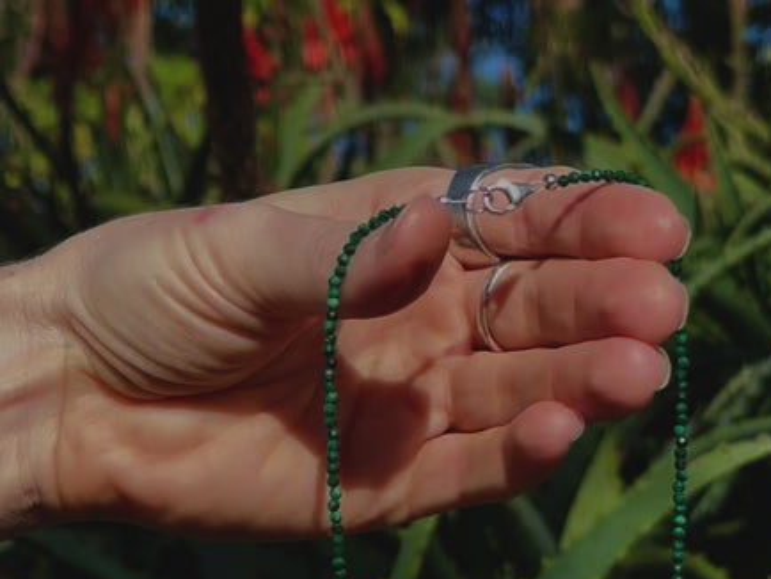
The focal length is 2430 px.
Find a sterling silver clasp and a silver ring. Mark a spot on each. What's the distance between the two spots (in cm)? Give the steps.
Sterling silver clasp: pixel (494, 196), depth ≈ 54.9 cm
Silver ring: pixel (478, 203), depth ≈ 55.2 cm
Gap across the image ≈ 0.4 cm
Depth gap = 55.2 - 54.9 = 0.3 cm
Straight-line distance = sqrt(gap across the image^2 + depth gap^2) = sqrt(0.4^2 + 0.3^2) = 0.5 cm
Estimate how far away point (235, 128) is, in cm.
84.3
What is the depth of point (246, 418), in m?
0.60
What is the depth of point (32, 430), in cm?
62.7
